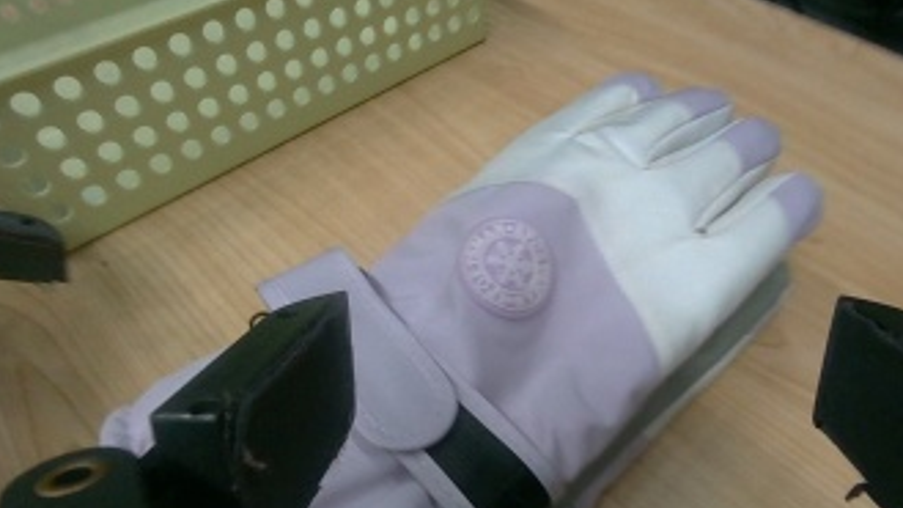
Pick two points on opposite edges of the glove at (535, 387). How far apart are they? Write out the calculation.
Actual span ≈ 10.1 cm
Opposite edges: (387, 256), (624, 465)
Span in the image = √((624 − 387)² + (465 − 256)²) = 316 px
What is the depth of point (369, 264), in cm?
26.6
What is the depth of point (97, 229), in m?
0.27
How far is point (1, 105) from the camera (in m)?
0.21
